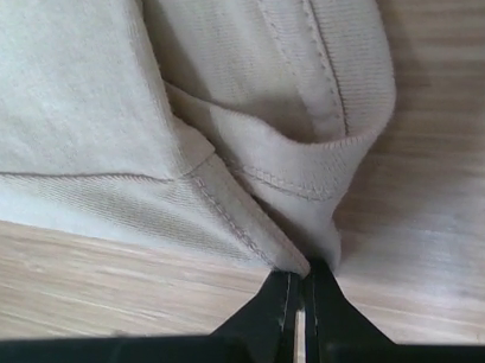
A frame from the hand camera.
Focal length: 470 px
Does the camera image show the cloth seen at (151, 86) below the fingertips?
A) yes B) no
B) no
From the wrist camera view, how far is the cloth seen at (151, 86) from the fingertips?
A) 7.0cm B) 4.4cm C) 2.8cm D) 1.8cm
A) 7.0cm
